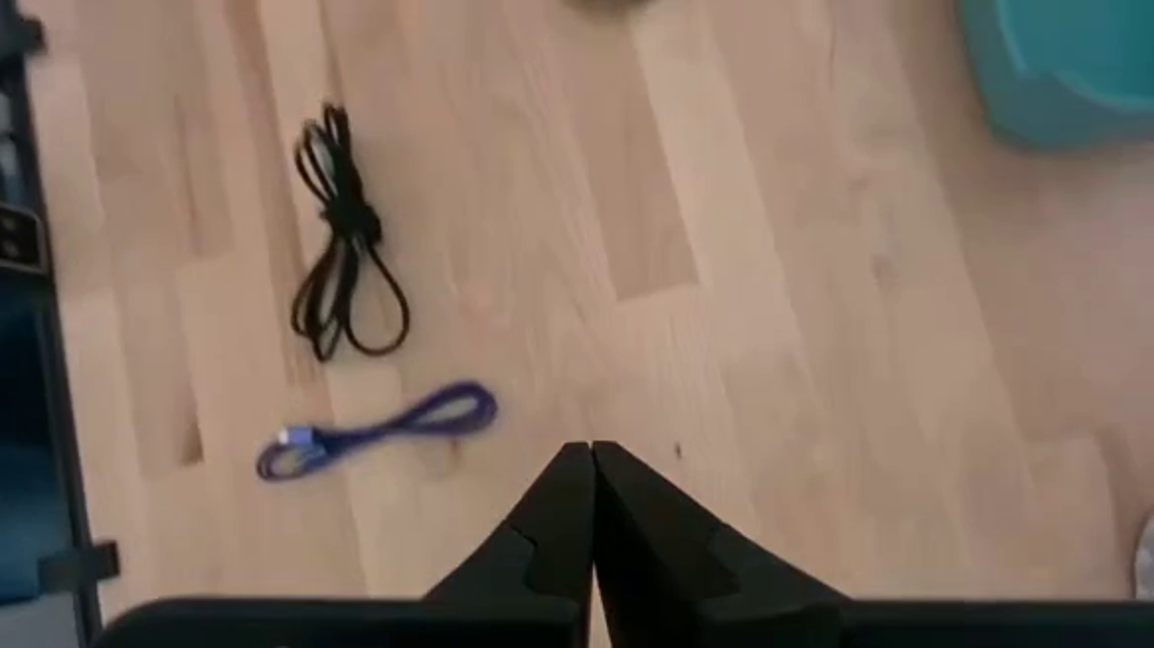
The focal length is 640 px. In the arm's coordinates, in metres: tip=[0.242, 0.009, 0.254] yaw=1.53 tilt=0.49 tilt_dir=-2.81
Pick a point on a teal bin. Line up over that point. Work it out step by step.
Teal bin: pixel (1060, 48)
Where the gripper would land: (630, 434)
Gap right in the image ~ 0.234 m
Gap up in the image ~ 0.210 m
Image right, in the arm's axes = (cos(yaw), sin(yaw)) = (cos(1.53), sin(1.53)) = (0.041, 0.999)
Image up, in the arm's axes = (-sin(yaw), cos(yaw)) = (-0.999, 0.041)
Move = gap right * image right + gap up * image up = 0.234 * (0.041, 0.999) + 0.210 * (-0.999, 0.041) = (-0.200, 0.242) m
Goal = tip + move = (0.242, 0.009) + (-0.200, 0.242) = (0.042, 0.251) m
Length of the move = sqrt((-0.200)**2 + 0.242**2) = 0.314 m
Lined up already (within 0.02 m)? 0.314 >= 0.02, so no
